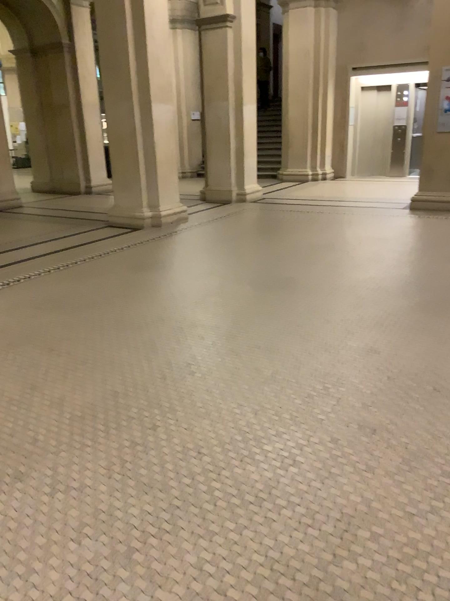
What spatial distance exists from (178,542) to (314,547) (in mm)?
472

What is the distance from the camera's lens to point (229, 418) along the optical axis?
249 centimetres

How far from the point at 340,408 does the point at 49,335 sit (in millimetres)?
2135

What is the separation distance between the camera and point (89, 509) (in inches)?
75.5

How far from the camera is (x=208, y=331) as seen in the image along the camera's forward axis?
11.7 feet

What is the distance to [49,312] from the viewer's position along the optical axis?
403cm

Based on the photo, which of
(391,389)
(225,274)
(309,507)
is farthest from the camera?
(225,274)

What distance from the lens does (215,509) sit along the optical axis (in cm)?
189

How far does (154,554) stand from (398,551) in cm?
83

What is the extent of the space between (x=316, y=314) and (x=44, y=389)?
1997mm

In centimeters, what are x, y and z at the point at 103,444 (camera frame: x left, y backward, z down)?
(56, -231, 69)

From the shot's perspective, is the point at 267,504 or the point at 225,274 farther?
the point at 225,274

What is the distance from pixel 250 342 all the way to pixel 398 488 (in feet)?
5.00

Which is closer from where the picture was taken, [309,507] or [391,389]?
[309,507]

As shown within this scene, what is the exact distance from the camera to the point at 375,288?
4.28 meters

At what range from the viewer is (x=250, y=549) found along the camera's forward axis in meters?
1.71

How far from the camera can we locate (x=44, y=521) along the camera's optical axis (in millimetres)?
1869

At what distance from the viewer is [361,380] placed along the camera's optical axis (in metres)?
2.80

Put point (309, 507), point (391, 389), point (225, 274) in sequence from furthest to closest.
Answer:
point (225, 274) → point (391, 389) → point (309, 507)

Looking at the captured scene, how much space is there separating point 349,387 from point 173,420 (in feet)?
3.20

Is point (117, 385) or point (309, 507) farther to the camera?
point (117, 385)

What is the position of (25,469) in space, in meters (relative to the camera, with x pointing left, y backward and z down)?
(0.86, -2.15, 0.76)

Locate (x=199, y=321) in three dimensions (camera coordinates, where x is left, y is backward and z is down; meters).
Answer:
(0.19, -3.73, 0.21)
